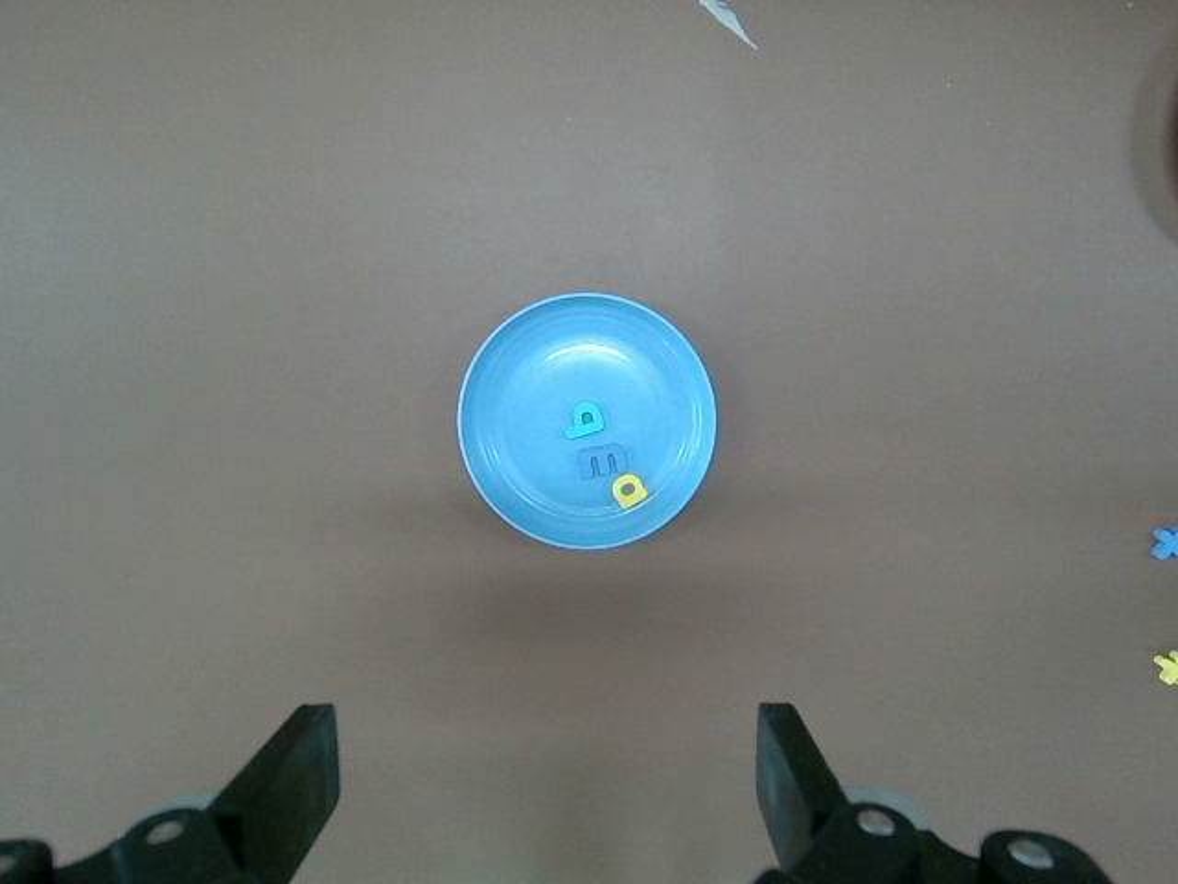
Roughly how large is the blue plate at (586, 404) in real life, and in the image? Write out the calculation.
Physical size ≈ 19.6 cm
Edges: (459, 420), (715, 420)
Size in pixels = 715 − 459 = 256 px
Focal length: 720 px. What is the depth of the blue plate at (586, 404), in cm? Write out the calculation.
Distance = focal length × physical size / size in pixels = 720 × 19.6 / 256 = 55.1 cm
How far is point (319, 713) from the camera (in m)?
0.14
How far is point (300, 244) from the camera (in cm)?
54.8
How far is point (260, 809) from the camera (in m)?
0.12
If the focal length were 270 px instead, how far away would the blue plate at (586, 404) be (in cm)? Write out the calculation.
Distance = focal length × physical size / size in pixels = 270 × 19.6 / 256 = 20.7 cm
